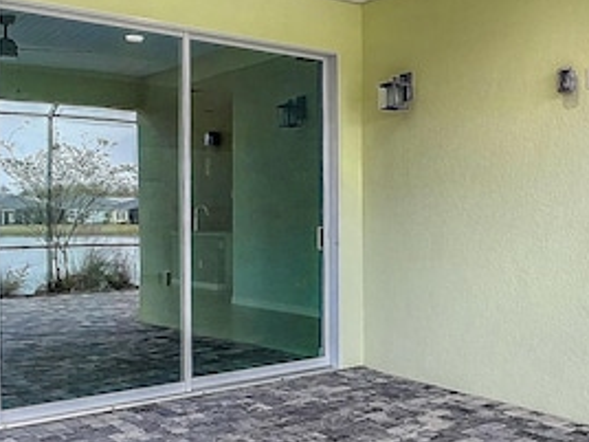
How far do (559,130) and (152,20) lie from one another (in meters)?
2.75

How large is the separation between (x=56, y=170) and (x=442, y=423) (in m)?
2.81

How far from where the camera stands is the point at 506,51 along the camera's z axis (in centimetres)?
472

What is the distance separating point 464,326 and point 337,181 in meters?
1.58

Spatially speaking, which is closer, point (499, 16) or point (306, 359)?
point (499, 16)

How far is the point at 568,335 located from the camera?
171 inches

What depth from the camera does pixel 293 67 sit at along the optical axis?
19.2 feet

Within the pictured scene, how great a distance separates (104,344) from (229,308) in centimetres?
92

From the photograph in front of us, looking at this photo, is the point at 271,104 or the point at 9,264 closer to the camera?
the point at 9,264

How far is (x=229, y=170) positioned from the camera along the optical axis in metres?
5.52

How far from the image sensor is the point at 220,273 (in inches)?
217

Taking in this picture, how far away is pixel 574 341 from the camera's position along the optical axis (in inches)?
170

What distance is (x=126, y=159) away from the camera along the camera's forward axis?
508cm

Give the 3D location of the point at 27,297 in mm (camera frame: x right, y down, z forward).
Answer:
(-1572, 454, 4777)

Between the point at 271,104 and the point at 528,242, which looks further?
the point at 271,104

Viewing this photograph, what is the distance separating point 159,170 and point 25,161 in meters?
0.84

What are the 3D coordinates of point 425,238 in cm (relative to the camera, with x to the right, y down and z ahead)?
(97, 13, 543)

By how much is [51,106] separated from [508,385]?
3.36 m

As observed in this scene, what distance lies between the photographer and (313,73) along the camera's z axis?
5.95m

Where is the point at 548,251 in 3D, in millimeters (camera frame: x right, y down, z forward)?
(1564, 188, 4464)

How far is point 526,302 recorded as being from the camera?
4625mm
